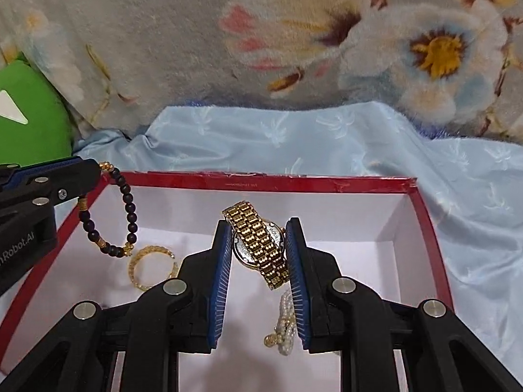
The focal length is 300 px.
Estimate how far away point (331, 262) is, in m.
0.09
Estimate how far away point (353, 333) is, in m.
0.06
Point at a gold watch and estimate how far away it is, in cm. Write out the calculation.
Location: (258, 244)
Endpoints: (241, 262), (275, 223)
Span in pixels = sqrt((275 - 241)**2 + (262 - 223)**2) = 52 px
Physical span ~ 2.3 cm
Distance from the camera = focal length * physical span / span in pixels = 300 * 2.3 / 52 = 13.3 cm
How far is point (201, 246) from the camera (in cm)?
32.0
